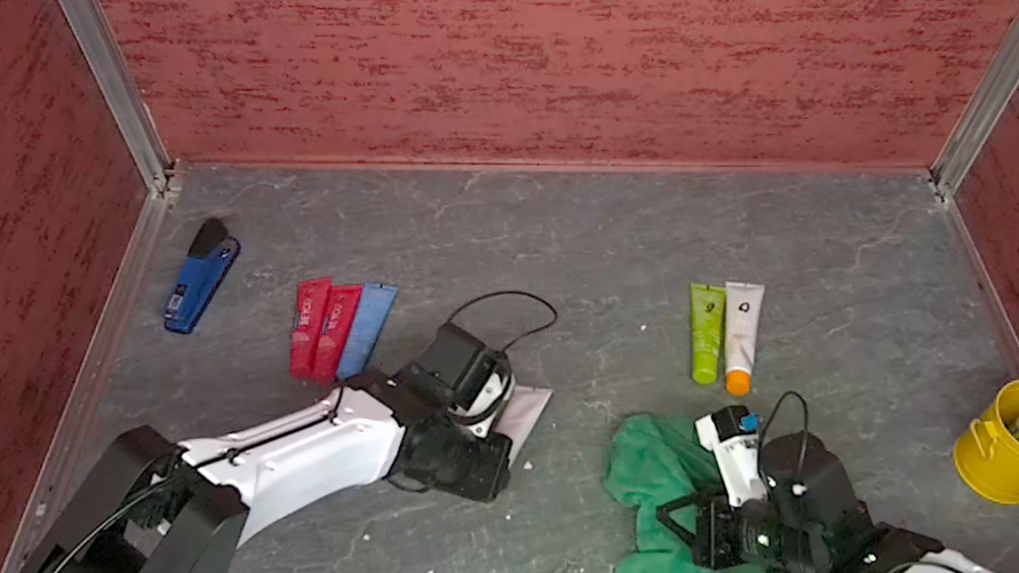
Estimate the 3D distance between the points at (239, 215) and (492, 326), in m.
0.408
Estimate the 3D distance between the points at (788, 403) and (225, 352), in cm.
69.3
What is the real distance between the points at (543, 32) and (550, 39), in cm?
1.4
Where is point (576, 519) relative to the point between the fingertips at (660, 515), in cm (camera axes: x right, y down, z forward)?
-8.5, 1.5, 3.2
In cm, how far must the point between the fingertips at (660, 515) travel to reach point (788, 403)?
23.7
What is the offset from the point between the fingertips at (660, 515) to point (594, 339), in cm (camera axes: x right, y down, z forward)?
-5.2, -16.4, 18.6
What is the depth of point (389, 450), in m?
0.626
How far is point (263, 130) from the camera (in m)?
1.221
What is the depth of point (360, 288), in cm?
108.8
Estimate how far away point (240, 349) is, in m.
1.036
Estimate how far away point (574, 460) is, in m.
0.944
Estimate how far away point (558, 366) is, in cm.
102.5
